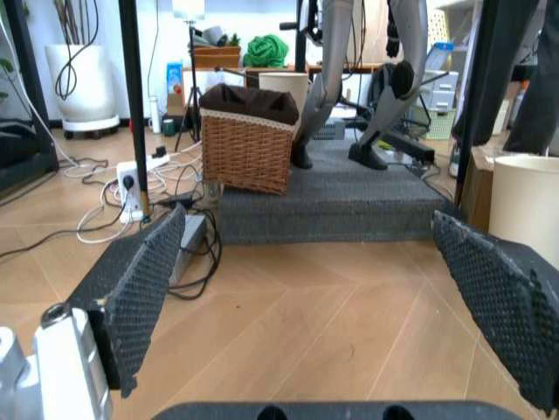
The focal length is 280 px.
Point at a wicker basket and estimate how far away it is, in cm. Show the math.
Pixel: (245, 149)
Opposite edges: (202, 145), (289, 159)
Span in pixels = √((289 − 202)² + (159 − 145)²) = 88 px
Real span ≈ 28.4 cm
Depth = focal length × real span / span in pixels = 280 × 28.4 / 88 = 90.4 cm
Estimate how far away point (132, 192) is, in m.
1.05
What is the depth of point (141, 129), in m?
0.95
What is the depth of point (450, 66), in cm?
224.8
